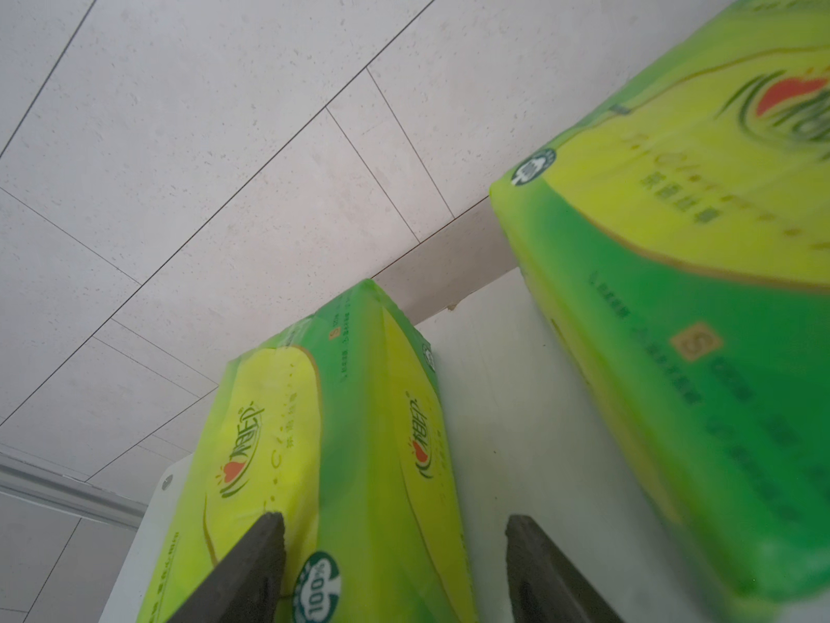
(1) distance left right from fingers to the green pack located at <323, 442>?
a) left 0.9 inches b) right 0.9 inches
Solution: a
(2) From the wrist camera's point of view, how high or low is the green pack located at <323, 442> relative to the gripper's aim?
Solution: up 0.3 inches
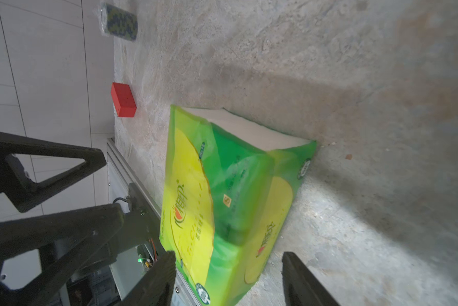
(3) distance left right from fingers to the small taped roll located at <119, 21>?
a) right 7.3 inches b) left 7.3 inches
Solution: b
(4) From the wrist camera's point of view, how high or low is the small taped roll located at <119, 21> relative to the gripper's aim?
a) down 5.9 inches b) up 5.9 inches
Solution: b
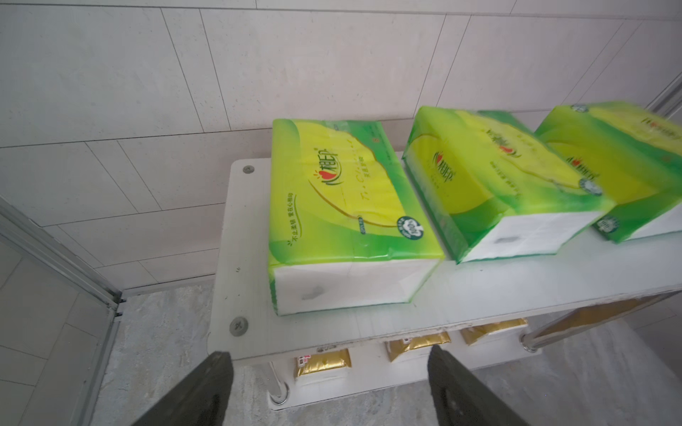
(5) distance left right from fingers to the green pack located at <510, 201>?
a) left 4.5 inches b) right 4.5 inches
Solution: b
(6) From the wrist camera's point of view, how high or low is the gold wrapper located at <325, 361> relative to the gripper's aim?
a) up 8.7 inches b) down 8.7 inches
Solution: b
